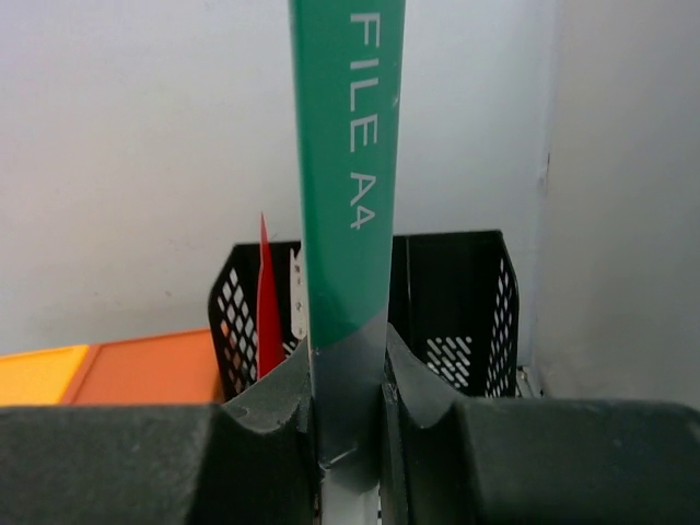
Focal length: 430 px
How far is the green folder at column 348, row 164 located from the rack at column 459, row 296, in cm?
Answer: roughly 37 cm
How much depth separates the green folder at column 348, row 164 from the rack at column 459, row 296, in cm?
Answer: roughly 35 cm
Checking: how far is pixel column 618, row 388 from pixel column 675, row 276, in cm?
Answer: roughly 15 cm
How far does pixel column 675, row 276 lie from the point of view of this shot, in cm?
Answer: roughly 30 cm
